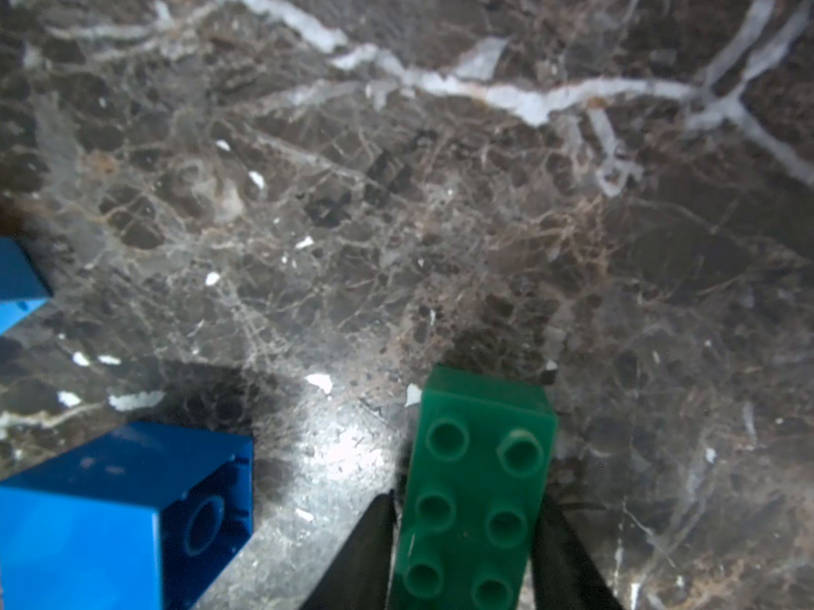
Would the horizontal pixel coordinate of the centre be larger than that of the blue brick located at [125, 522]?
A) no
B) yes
B
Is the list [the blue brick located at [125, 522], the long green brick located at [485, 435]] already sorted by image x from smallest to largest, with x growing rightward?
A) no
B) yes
B
